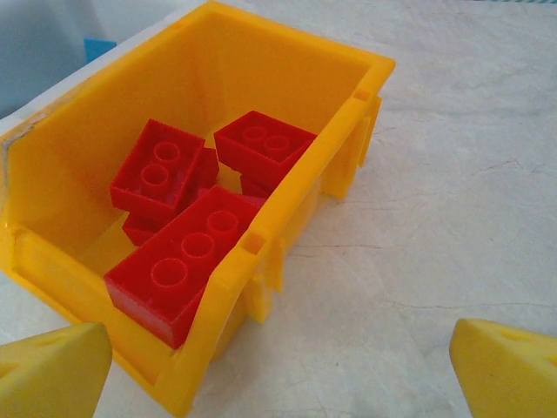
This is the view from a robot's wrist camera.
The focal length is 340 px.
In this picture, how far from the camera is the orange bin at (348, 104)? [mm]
around 150 millimeters
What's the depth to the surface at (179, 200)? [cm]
around 17 centimeters
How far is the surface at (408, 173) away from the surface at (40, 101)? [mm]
around 210 millimeters
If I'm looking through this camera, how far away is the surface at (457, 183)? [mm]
around 222 millimeters
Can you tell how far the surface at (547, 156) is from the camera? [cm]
around 23 centimeters
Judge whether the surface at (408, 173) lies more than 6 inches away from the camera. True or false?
true
